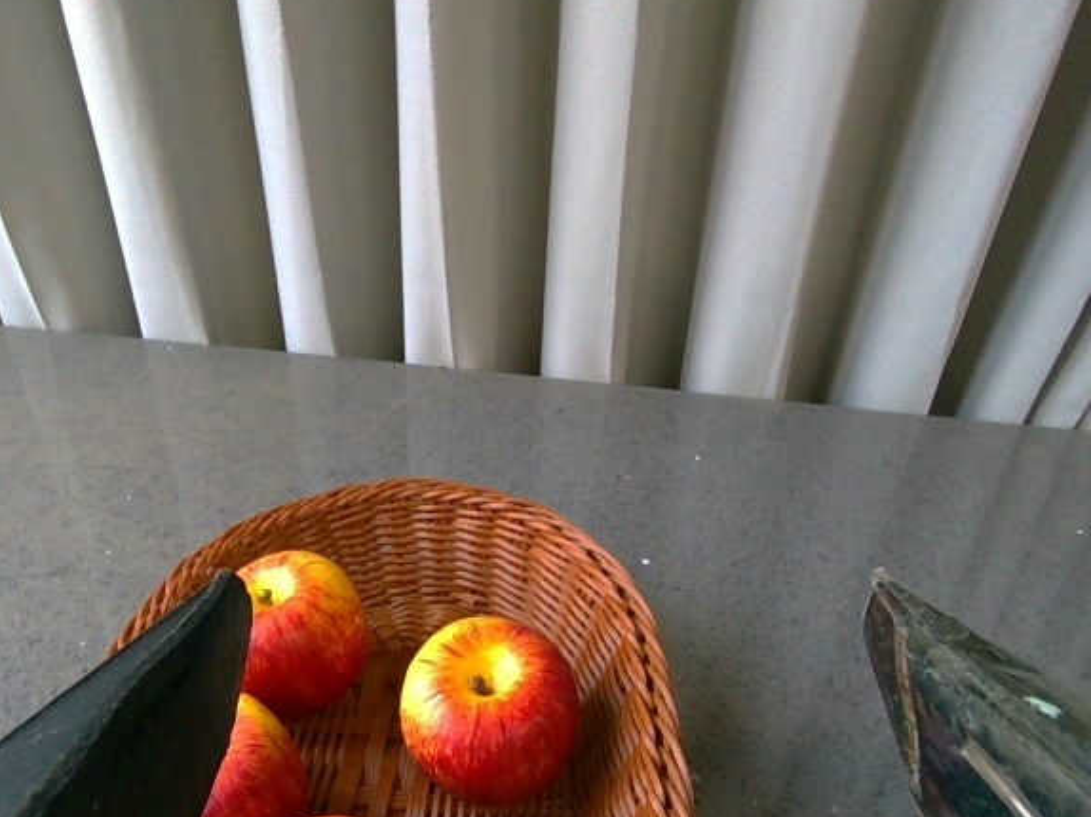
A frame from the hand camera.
Can you see whether the wicker basket or the red apple at x=489, y=703 is farther from the camera? Reply in plain English.
Between the red apple at x=489, y=703 and the wicker basket, the one that lies farther from the camera is the wicker basket.
Determine whether the red apple at x=489, y=703 is wider than 10 centimeters.
no
From the wicker basket at x=434, y=551, how far is the red apple at x=489, y=703? Reply in plain English.
The distance from the wicker basket at x=434, y=551 to the red apple at x=489, y=703 is 14.4 centimeters.
